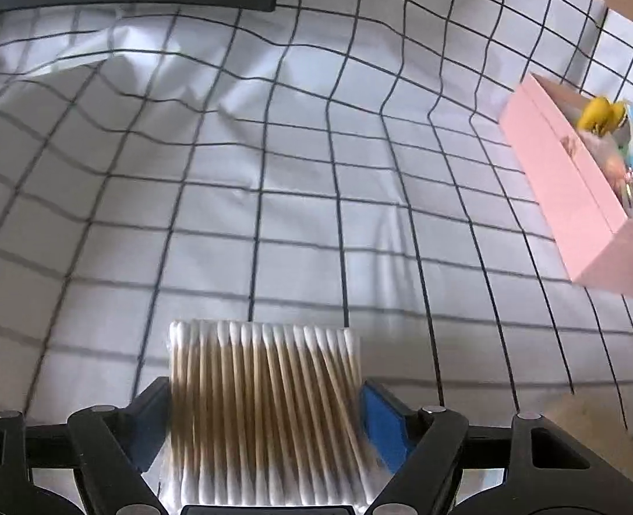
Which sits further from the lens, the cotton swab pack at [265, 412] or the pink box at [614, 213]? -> the pink box
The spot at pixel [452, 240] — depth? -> approx. 0.28 meters
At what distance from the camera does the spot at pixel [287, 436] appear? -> approx. 0.13 meters
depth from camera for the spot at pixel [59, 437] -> approx. 0.07 meters
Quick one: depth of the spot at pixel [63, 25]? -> approx. 0.29 meters
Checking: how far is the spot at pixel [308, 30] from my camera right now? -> approx. 0.32 meters
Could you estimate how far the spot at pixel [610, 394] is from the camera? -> approx. 0.24 meters
